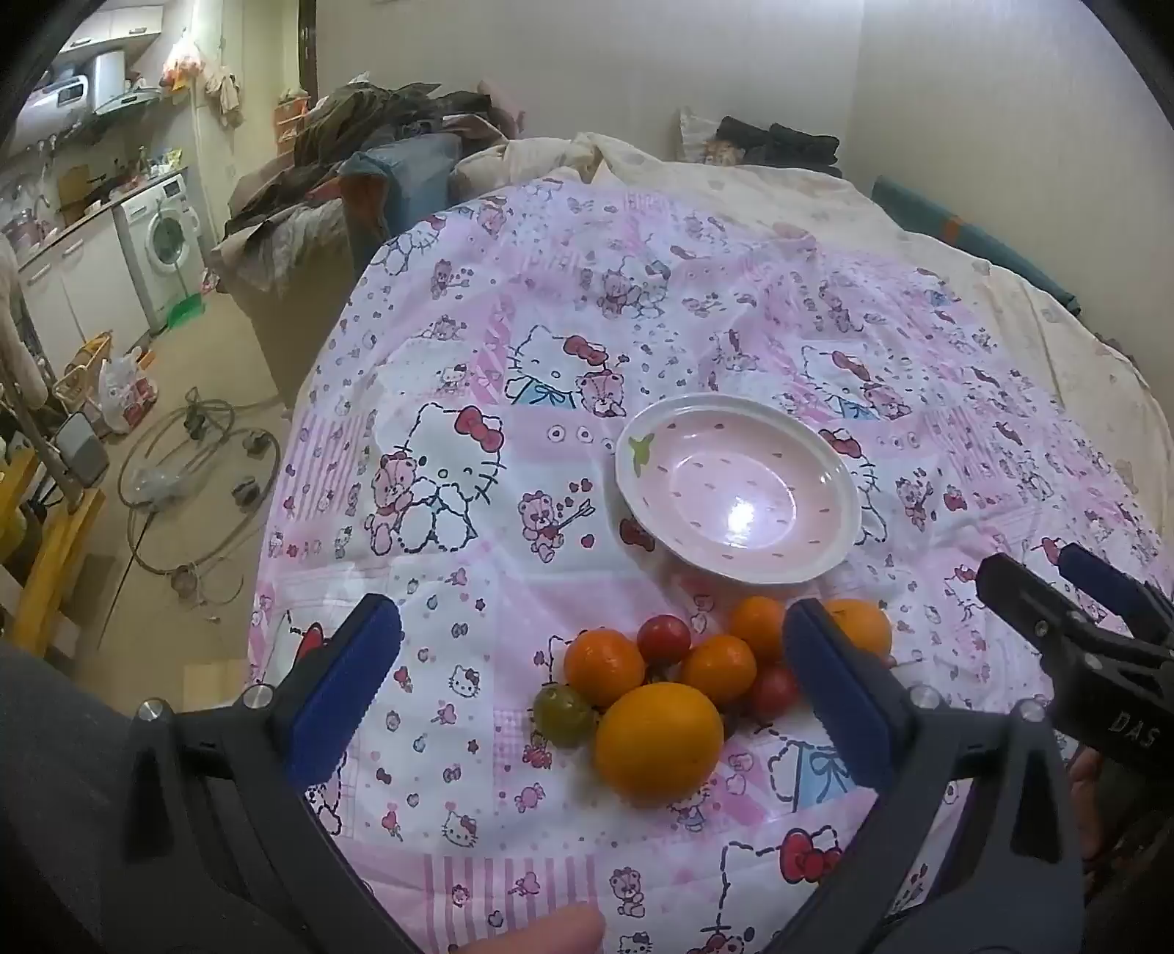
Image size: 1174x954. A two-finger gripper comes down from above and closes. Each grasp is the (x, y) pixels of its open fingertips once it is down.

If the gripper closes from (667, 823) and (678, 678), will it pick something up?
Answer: Yes

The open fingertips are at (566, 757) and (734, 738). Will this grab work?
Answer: Yes

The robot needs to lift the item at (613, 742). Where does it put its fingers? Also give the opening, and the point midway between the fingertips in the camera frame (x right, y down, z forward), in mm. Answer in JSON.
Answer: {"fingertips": [[614, 680], [694, 816]], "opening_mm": 85, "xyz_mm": [31, 138, 192]}

